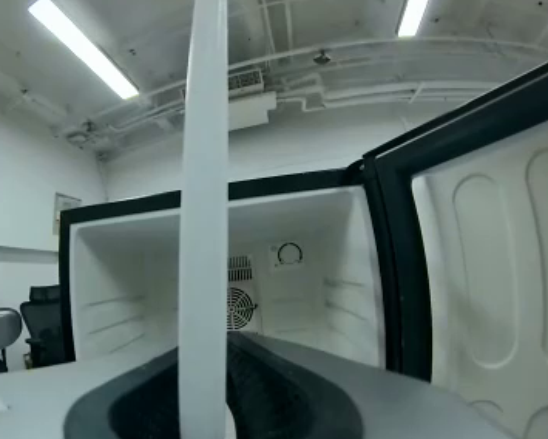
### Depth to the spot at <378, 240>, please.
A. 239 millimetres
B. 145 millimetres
A

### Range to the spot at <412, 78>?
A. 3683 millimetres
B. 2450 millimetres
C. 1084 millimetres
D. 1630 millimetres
B

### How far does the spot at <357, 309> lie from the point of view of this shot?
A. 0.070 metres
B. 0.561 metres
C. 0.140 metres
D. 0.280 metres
D

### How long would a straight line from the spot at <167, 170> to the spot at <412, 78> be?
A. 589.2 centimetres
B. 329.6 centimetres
B

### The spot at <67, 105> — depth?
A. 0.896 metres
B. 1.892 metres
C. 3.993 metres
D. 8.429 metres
B

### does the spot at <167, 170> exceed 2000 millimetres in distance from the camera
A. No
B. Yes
B

